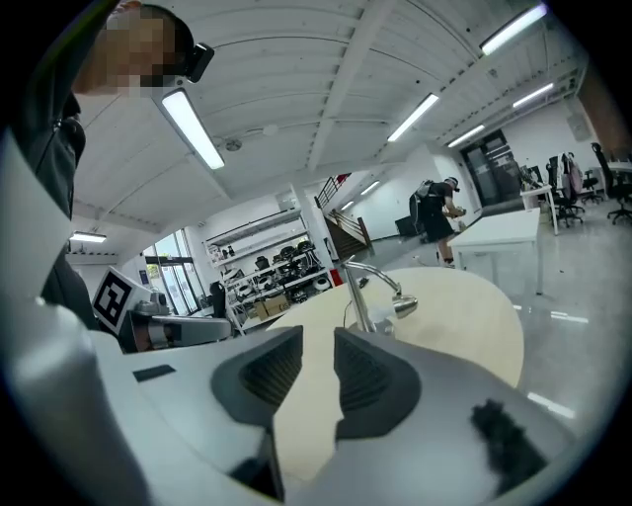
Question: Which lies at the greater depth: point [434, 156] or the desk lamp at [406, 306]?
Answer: point [434, 156]

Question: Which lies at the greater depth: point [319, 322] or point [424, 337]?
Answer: point [319, 322]

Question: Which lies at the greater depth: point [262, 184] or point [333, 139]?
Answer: point [262, 184]

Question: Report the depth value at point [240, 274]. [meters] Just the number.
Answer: 2.64

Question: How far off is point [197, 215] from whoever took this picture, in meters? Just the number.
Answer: 2.68

